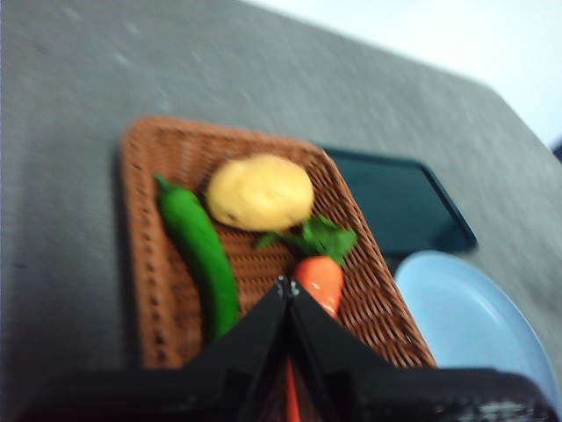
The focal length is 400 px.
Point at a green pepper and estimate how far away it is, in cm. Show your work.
Position in the image: (186, 219)
Endpoints: (184, 257), (222, 243)
Apparent size = √((222 − 184)² + (257 − 243)²) = 40 px
Actual size ≈ 3.0 cm
Depth = focal length × actual size / apparent size = 400 × 3.0 / 40 = 30.0 cm
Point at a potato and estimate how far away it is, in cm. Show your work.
Position in the image: (262, 192)
Endpoints: (207, 192), (313, 192)
Apparent size = 313 − 207 = 106 px
Actual size ≈ 8.8 cm
Depth = focal length × actual size / apparent size = 400 × 8.8 / 106 = 33.2 cm
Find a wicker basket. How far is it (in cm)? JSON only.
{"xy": [182, 149], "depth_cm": 33.1}
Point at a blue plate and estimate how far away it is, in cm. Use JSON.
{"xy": [472, 327], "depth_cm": 43.2}
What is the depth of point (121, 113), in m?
0.386
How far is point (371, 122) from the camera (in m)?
0.632
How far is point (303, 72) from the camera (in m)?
0.625
